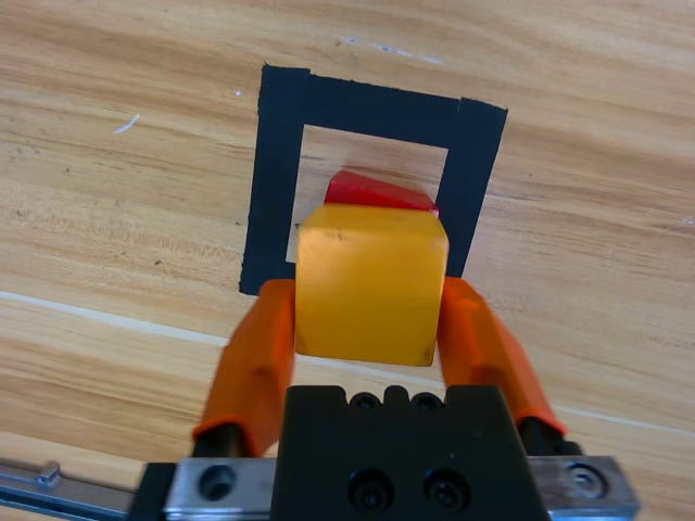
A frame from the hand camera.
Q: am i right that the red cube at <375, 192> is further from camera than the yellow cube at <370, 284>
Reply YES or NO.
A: YES.
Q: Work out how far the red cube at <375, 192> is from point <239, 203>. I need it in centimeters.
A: 7.3 cm.
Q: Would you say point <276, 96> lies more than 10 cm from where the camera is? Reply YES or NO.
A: YES.
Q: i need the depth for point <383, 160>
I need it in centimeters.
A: 18.3 cm.
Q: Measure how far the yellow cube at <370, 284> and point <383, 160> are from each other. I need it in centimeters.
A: 8.4 cm.
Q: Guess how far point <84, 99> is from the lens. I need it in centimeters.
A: 18.7 cm.
